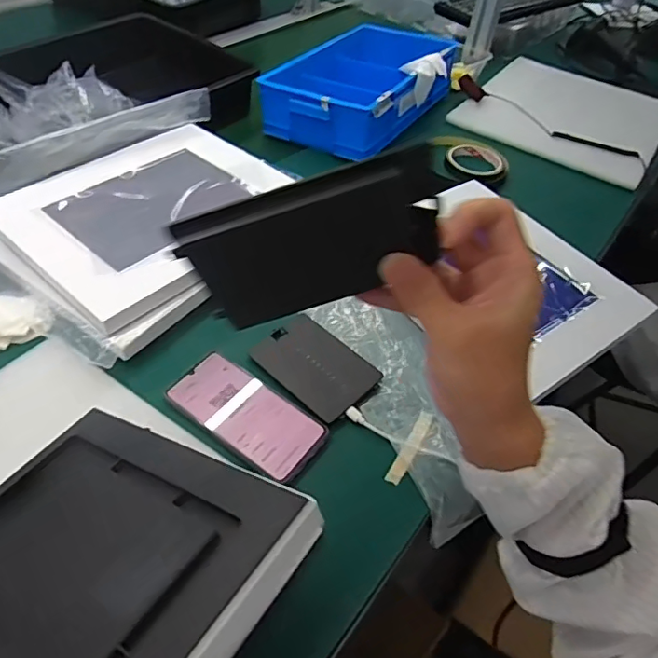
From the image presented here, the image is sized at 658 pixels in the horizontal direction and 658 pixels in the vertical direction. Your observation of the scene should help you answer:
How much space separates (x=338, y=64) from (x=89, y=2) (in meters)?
0.629

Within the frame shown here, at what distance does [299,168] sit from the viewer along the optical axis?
2.732 ft

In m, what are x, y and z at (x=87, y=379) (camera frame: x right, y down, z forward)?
(-0.222, 0.047, 0.484)

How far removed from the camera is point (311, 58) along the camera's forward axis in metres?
0.897

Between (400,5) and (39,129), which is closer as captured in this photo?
(39,129)

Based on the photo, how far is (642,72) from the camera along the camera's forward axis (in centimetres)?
100.7

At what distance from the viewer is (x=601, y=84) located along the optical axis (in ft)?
3.310

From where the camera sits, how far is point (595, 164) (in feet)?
2.704

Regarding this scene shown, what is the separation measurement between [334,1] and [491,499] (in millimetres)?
1276

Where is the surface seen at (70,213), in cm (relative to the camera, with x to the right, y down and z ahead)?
(-29.4, -13.1, 59.9)

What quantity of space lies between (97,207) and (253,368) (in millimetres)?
280

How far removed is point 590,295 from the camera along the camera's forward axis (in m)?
0.618

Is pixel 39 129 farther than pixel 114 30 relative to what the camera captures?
No

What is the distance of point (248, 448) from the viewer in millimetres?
467

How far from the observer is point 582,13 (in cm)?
126.9

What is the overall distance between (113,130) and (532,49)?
0.873m

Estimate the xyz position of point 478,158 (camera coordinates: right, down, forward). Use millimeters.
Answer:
(232, -264, 819)

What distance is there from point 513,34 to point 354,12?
14.78 inches

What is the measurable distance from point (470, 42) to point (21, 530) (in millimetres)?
1058

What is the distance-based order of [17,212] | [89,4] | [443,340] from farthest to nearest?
[89,4]
[17,212]
[443,340]

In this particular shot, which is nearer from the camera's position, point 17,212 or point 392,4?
point 17,212

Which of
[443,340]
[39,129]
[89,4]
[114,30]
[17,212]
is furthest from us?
[89,4]

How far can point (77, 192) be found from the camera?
62.9cm
